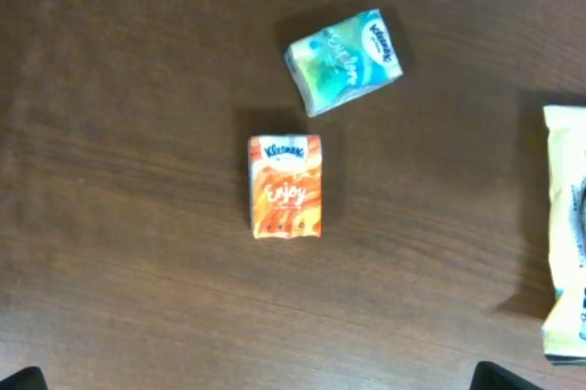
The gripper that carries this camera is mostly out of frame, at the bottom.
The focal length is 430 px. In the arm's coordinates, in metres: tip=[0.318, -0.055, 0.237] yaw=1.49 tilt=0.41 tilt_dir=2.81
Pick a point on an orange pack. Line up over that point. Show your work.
Orange pack: at (285, 156)
Spot straight below the gripper: (227, 262)
Gap right in the image ≈ 0.041 m
Gap up in the image ≈ 0.081 m
Image right, in the arm's axes = (cos(yaw), sin(yaw)) = (cos(1.49), sin(1.49)) = (0.081, 0.997)
Image up, in the arm's axes = (-sin(yaw), cos(yaw)) = (-0.997, 0.081)
Move = gap right · image right + gap up · image up = 0.041 · (0.081, 0.997) + 0.081 · (-0.997, 0.081) = (-0.077, 0.047) m
Goal = tip + move = (0.318, -0.055) + (-0.077, 0.047) = (0.241, -0.008) m
Length of the move = √((-0.077)² + 0.047²) = 0.090 m
Lined up to begin with (within 0.02 m)? 0.090 ≥ 0.02, so no
